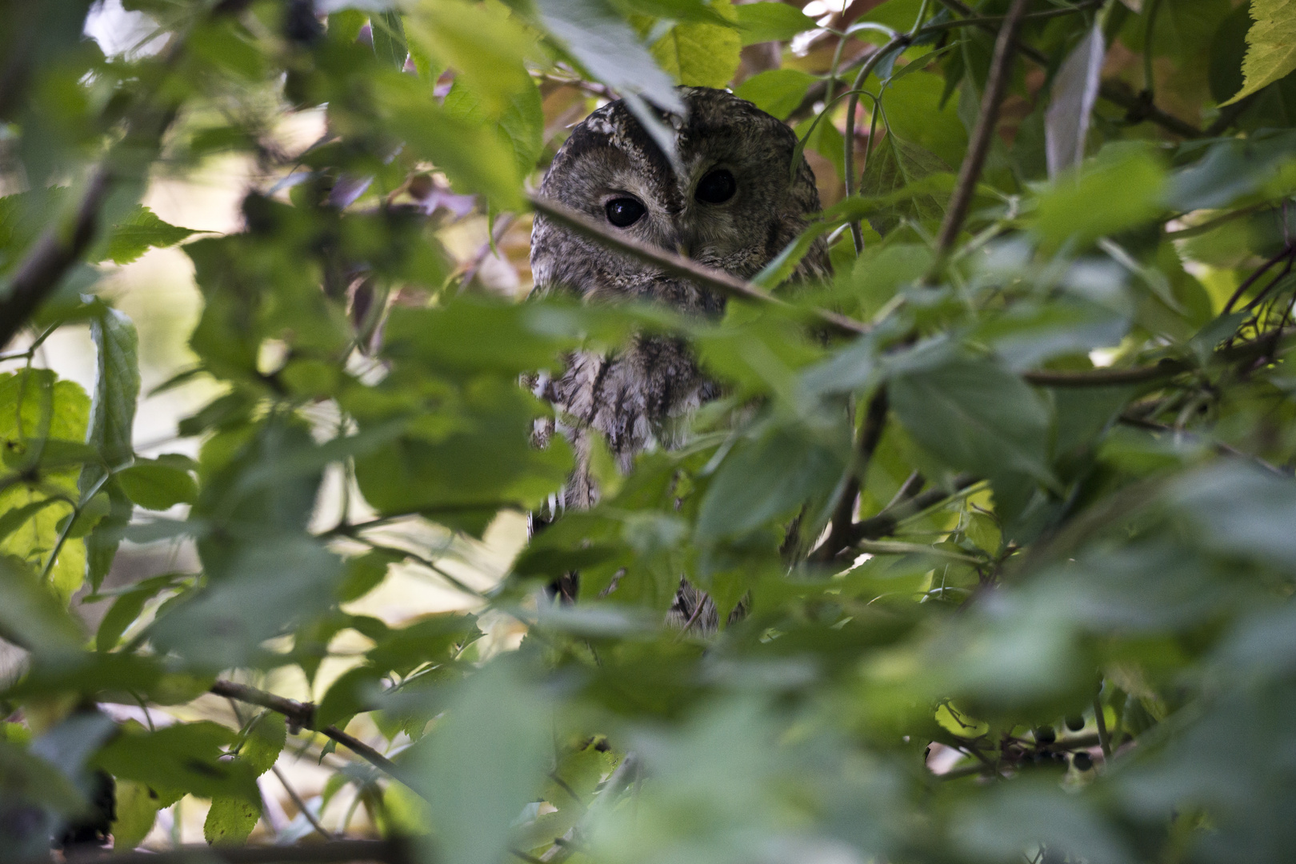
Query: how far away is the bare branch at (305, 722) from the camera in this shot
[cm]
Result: 53.6 cm
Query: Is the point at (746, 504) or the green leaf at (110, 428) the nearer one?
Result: The point at (746, 504)
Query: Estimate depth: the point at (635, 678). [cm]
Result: 34.3 cm
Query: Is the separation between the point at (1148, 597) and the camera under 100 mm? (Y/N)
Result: N
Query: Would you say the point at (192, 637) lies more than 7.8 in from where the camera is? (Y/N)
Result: Y
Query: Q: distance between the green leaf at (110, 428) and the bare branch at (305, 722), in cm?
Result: 17.4 cm
